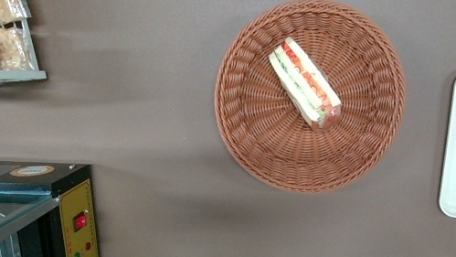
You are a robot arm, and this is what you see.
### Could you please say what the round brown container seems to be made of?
Woven wicker or rattan

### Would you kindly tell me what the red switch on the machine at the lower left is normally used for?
It is normally used to turn the machine on and off.

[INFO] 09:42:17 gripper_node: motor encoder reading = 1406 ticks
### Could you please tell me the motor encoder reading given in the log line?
1406 ticks

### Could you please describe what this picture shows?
A wrapped sandwich lies in a round brown wicker basket on a grey surface, with a black and yellow appliance at the lower left and parts of other items at the edges.

### which of the basket near column 253, row 125 and the object near column 304, row 82 does the camera see from farther away
The basket

### 43 centimetres wide hole, the basket near column 253, row 125 pass or not
Write 1 for yes and 0 for no.
1

